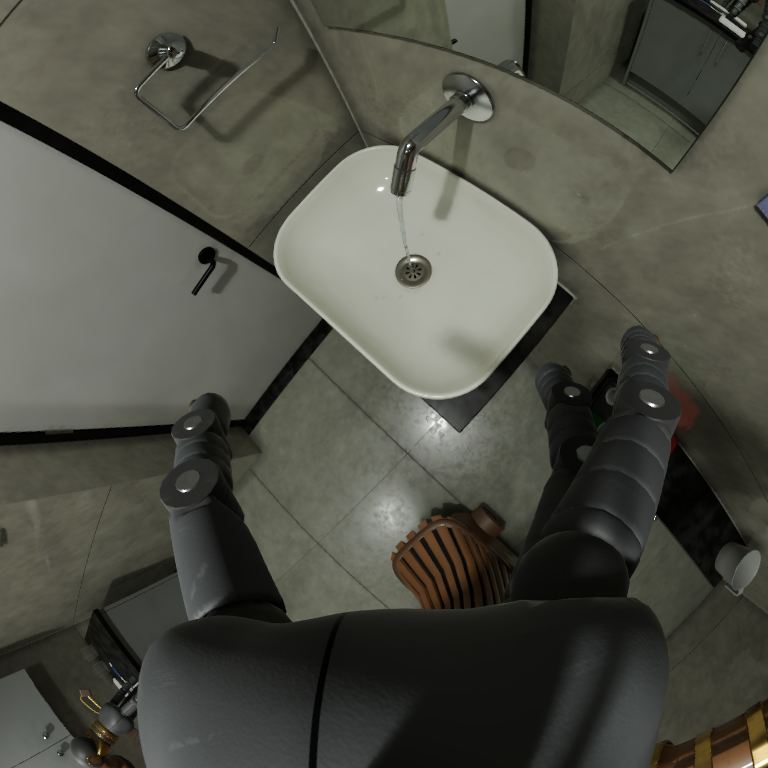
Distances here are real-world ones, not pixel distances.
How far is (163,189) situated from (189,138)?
0.091 metres

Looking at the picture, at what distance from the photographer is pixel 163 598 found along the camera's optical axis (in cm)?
122.3

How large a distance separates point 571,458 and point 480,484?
53.48 inches

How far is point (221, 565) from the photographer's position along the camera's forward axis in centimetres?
6.0

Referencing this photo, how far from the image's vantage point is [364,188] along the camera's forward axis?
0.629 meters

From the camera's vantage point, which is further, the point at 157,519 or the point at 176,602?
the point at 176,602

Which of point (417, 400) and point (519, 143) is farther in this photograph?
point (417, 400)

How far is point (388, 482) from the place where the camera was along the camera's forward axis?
4.672 feet

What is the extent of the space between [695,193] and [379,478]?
4.666ft

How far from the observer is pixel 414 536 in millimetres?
1125

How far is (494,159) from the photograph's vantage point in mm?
407

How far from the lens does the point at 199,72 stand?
27.3 cm

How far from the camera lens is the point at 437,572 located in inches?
39.72

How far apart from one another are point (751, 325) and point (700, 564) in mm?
855

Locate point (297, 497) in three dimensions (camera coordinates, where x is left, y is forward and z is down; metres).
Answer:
(0.419, 1.526, 0.549)

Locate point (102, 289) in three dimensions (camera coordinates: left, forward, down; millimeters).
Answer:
(647, 559, -217)

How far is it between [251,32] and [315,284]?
1.607 ft

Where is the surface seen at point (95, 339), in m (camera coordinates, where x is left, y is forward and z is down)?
(0.727, 0.621, -0.112)

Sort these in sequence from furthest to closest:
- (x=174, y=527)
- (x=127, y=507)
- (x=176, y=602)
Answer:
(x=176, y=602) > (x=127, y=507) > (x=174, y=527)

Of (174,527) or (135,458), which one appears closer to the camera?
(174,527)

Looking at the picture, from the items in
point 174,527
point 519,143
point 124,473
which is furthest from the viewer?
point 124,473

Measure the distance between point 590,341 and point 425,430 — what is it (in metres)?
0.831

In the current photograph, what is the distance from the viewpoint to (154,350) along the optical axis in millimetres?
829
